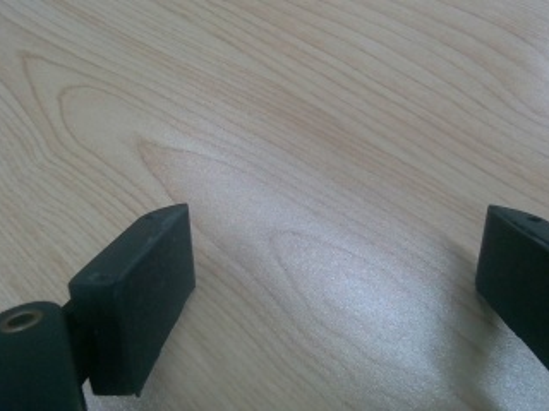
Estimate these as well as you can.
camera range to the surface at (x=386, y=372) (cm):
11.7
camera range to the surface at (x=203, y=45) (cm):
18.7
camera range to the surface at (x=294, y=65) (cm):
17.7
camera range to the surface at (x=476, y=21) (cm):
18.3
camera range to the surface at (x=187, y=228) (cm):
9.7
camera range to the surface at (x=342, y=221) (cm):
14.1
